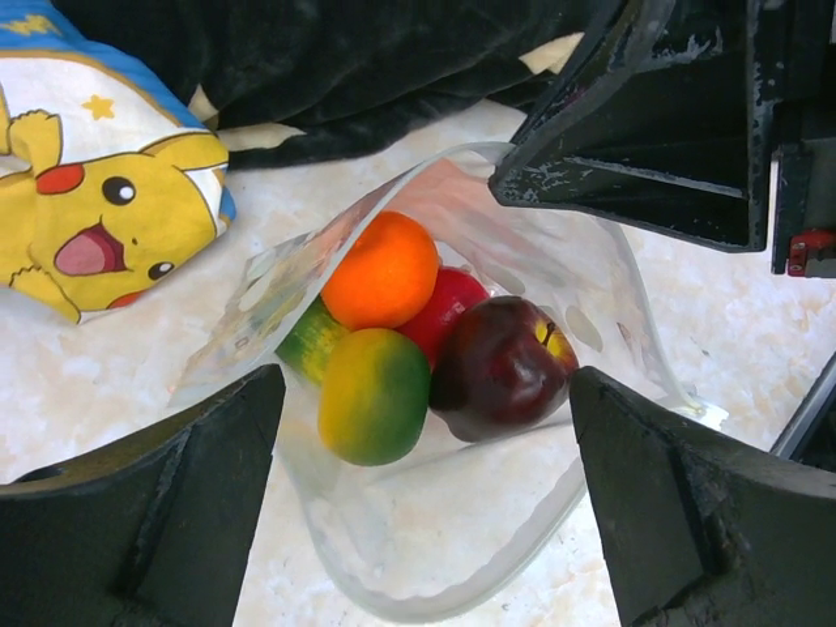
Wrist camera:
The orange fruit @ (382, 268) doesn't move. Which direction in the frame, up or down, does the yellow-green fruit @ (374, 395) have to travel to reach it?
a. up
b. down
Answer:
a
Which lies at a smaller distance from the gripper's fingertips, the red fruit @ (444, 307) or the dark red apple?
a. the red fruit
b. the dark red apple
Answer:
b
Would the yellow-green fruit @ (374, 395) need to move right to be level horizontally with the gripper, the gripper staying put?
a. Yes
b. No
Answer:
a
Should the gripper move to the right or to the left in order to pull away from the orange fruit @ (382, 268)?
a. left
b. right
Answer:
b
